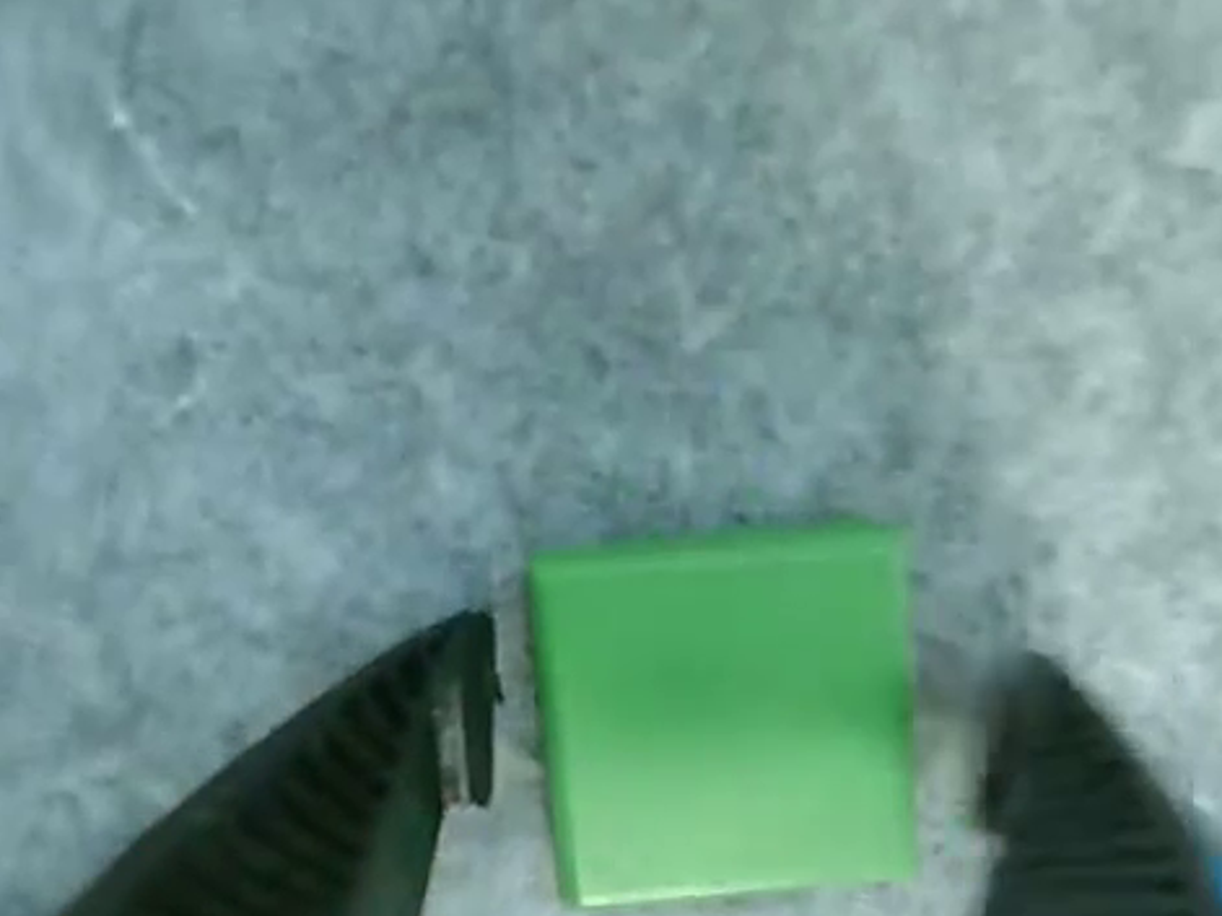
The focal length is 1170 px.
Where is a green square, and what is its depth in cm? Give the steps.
Pixel: (727, 707)
Opposite edges: (546, 729), (910, 697)
Size in the image = sqrt((910 - 546)**2 + (729 - 697)**2) = 365 px
Actual size ~ 3.4 cm
Depth = focal length * actual size / size in the image = 1170 * 3.4 / 365 = 10.9 cm
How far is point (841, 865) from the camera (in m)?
0.111
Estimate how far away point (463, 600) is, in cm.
11.4
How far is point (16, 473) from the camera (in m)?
0.109
